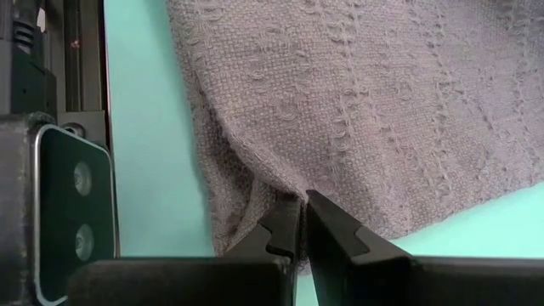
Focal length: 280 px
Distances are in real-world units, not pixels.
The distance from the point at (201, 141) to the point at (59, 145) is 2.0 inches.
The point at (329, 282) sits 2.8 inches from the camera.
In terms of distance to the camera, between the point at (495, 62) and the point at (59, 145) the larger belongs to the point at (495, 62).
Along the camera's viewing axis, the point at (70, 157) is 2.8 inches out.
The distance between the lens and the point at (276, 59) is 4.7 inches.
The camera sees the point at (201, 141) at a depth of 4.4 inches.
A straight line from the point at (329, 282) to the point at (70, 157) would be 2.9 inches long.
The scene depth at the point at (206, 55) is 4.4 inches.
